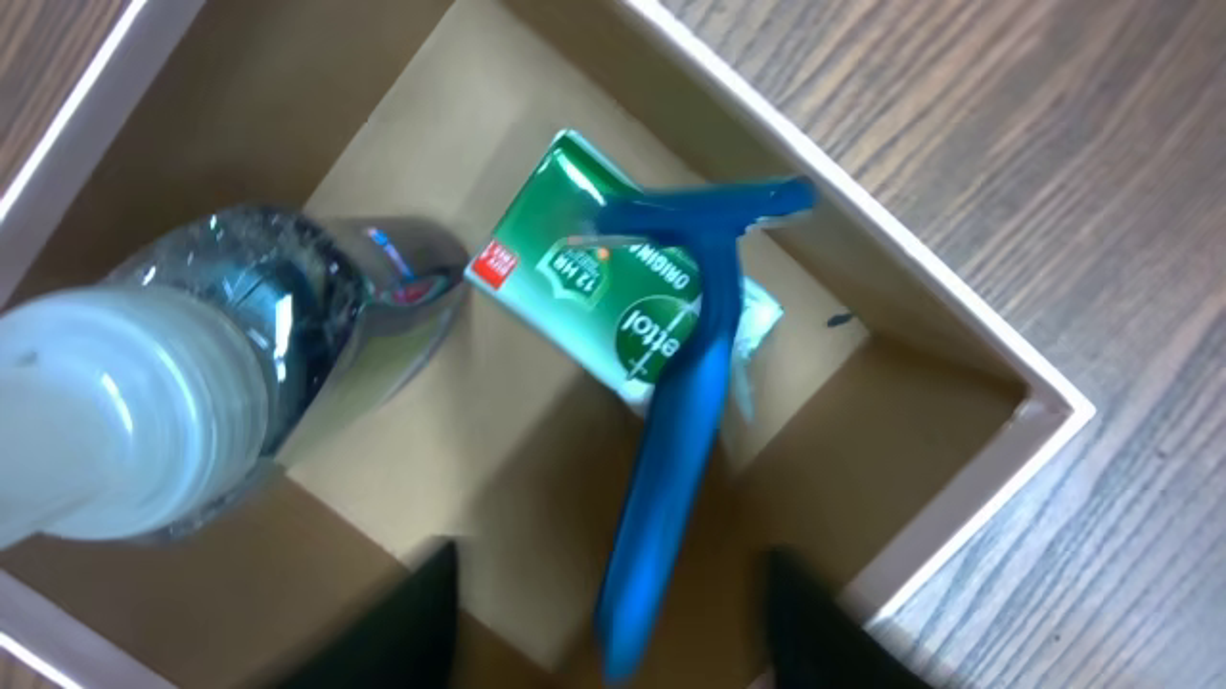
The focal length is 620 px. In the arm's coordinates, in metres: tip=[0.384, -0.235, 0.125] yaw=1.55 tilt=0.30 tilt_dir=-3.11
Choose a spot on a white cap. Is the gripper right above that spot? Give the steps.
White cap: pixel (135, 393)
Going straight down, the gripper lands at: (617, 401)
Offset right in the image ≈ -0.076 m
Offset up in the image ≈ 0.025 m
Image right, in the arm's axes = (cos(yaw), sin(yaw)) = (cos(1.55), sin(1.55)) = (0.021, 1.000)
Image up, in the arm's axes = (-sin(yaw), cos(yaw)) = (-1.000, 0.021)
Move = offset right * image right + offset up * image up = -0.076 * (0.021, 1.000) + 0.025 * (-1.000, 0.021) = (-0.027, -0.075) m
New position = tip + move = (0.384, -0.235) + (-0.027, -0.075) = (0.357, -0.310) m
Length of the move = sqrt((-0.027)^2 + (-0.075)^2) = 0.080 m
Lined up (within 0.02 m)? 0.080 >= 0.02, so no
